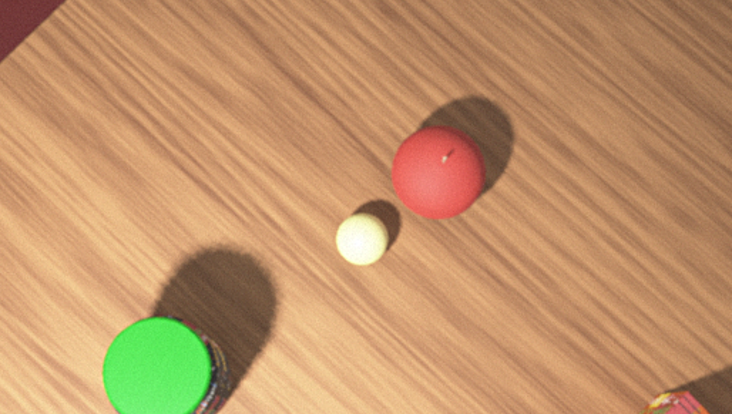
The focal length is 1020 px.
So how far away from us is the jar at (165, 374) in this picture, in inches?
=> Maybe 27.8 in.
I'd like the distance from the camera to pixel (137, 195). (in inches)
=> I'd say 34.4 in.
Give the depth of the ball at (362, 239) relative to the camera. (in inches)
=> Somewhere near 32.7 in.
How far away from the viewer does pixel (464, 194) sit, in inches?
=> Looks like 32.4 in.
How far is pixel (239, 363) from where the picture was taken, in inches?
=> About 33.3 in.
